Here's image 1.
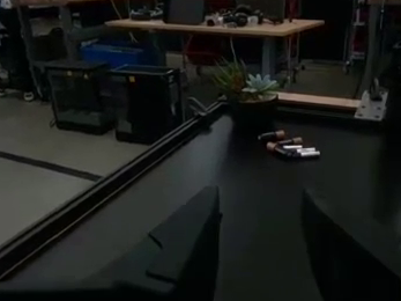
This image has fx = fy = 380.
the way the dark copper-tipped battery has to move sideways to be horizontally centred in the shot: left.
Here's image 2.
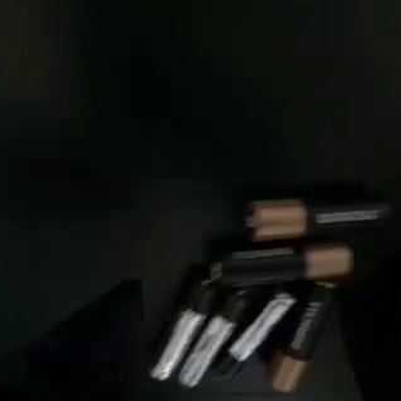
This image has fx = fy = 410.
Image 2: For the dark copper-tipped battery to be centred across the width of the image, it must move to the left.
